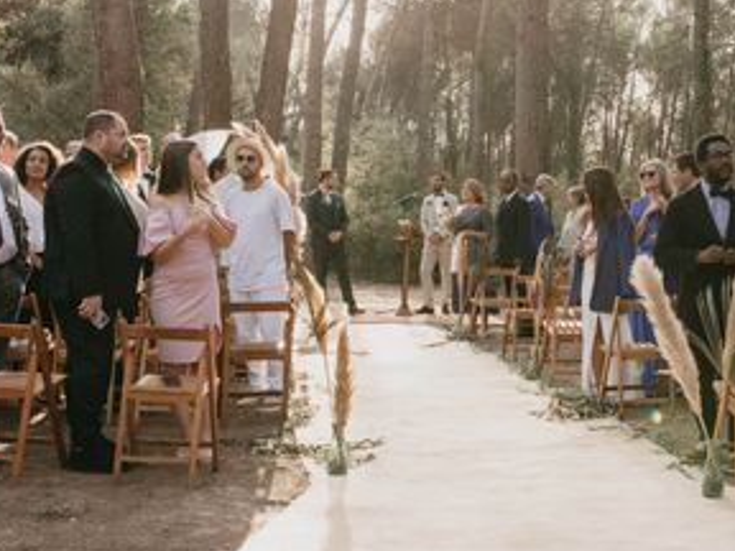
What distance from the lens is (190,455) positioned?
7089 mm

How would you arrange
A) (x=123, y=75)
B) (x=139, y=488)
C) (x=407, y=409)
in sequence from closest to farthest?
1. (x=139, y=488)
2. (x=407, y=409)
3. (x=123, y=75)

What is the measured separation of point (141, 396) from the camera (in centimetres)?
706

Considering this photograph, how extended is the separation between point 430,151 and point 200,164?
19.5 metres

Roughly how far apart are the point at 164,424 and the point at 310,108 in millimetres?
14629

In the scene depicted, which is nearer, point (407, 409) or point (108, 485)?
point (108, 485)

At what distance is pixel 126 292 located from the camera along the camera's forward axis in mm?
7517

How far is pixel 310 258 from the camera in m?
17.7

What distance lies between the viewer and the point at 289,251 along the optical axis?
970 cm

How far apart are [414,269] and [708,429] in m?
18.2

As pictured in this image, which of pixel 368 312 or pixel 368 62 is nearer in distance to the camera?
pixel 368 312

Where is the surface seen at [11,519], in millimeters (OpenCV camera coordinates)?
(-1652, 1130, 6328)

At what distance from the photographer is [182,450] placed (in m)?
7.90

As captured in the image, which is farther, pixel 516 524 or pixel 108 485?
pixel 108 485

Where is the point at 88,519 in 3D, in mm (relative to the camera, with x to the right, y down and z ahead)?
(-1296, 1135, 6292)

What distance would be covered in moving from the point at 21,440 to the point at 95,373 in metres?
0.59

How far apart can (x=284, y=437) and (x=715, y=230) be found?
9.88ft

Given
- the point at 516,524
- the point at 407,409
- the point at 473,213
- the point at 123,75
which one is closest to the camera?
the point at 516,524

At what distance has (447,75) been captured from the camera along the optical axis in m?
39.7

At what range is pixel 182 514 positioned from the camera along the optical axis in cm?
635

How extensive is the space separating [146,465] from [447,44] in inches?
1196

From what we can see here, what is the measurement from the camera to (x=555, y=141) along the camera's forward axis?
42252 mm

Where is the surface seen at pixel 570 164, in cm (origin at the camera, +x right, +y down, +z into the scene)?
(632, -345, 3857)
